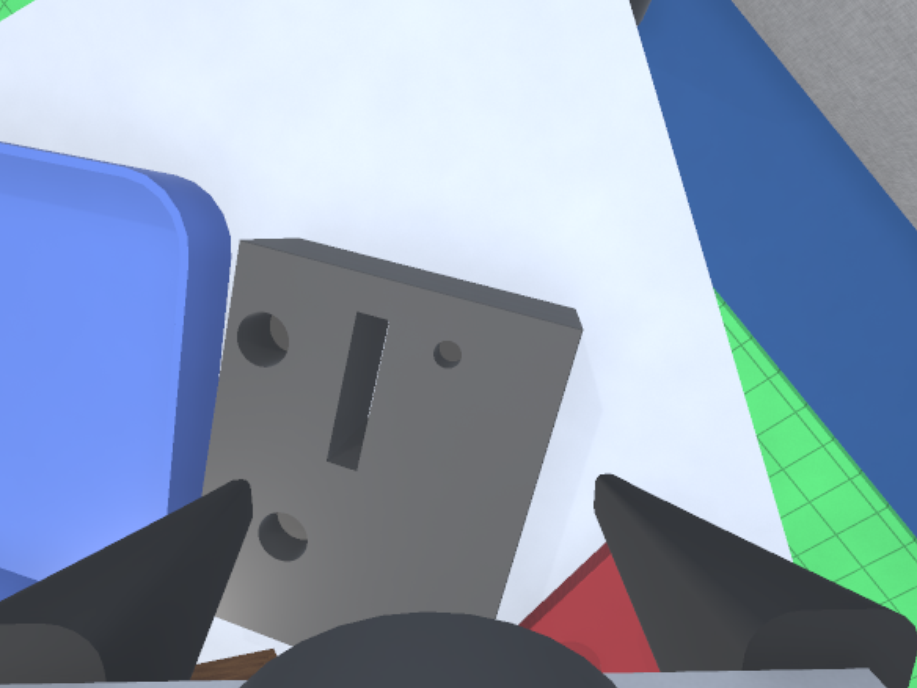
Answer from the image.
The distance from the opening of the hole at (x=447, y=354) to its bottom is 1.3 cm.
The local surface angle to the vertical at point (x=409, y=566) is 90°.
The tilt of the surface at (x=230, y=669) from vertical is 0°.
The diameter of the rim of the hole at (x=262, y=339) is 2.4 cm.
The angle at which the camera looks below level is 76°.
